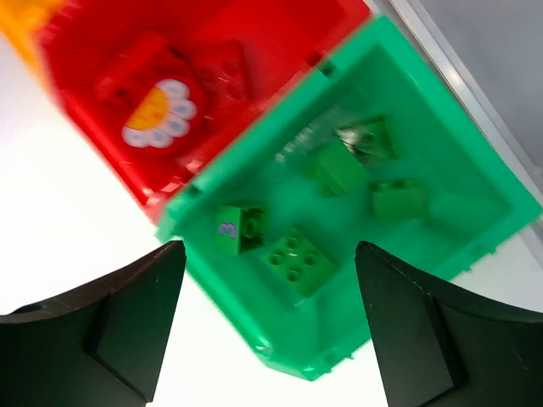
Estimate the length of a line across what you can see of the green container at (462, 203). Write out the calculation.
Real span ≈ 17.1 cm
Edges: (220, 308), (463, 111)
Apparent span = √((463 − 220)² + (308 − 111)²) = 313 px
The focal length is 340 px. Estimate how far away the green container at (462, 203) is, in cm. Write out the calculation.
Distance = focal length × real span / apparent span = 340 × 17.1 / 313 = 18.6 cm
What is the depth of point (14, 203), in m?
0.281
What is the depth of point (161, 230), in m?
0.195
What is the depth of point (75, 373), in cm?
7.0
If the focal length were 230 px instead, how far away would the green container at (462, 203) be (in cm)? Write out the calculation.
Distance = focal length × real span / apparent span = 230 × 17.1 / 313 = 12.6 cm
